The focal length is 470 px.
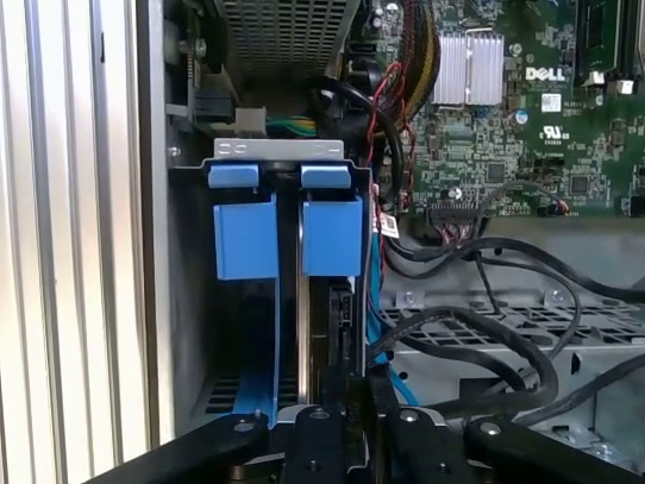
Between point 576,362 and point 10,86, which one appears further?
point 10,86

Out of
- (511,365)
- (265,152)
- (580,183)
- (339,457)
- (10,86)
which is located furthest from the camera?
(580,183)

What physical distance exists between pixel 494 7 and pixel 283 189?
0.714 ft

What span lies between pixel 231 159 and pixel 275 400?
10.5 cm

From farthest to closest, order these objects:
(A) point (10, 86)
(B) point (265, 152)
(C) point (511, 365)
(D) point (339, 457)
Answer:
(A) point (10, 86) → (C) point (511, 365) → (B) point (265, 152) → (D) point (339, 457)

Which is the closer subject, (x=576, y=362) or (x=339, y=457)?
(x=339, y=457)

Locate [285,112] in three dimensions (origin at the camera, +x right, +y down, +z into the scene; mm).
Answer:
(-23, -80, 289)

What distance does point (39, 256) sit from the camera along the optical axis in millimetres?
295

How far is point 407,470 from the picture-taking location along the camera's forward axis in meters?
0.085

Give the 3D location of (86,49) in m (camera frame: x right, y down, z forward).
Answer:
(-0.148, -0.120, 0.289)

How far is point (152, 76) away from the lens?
5.71 inches

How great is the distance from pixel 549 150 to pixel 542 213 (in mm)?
42

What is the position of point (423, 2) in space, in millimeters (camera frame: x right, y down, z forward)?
(47, -113, 222)

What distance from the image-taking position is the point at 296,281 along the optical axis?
17.7 centimetres

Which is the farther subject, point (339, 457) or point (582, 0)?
point (582, 0)

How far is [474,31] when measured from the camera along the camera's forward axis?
0.959 ft

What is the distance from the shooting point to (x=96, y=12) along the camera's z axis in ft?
0.947

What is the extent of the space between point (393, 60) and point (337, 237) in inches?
6.84

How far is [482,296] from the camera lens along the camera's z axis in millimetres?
328

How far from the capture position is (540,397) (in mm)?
223

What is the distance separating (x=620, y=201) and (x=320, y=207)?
25.8cm

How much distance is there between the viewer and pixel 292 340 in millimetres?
203
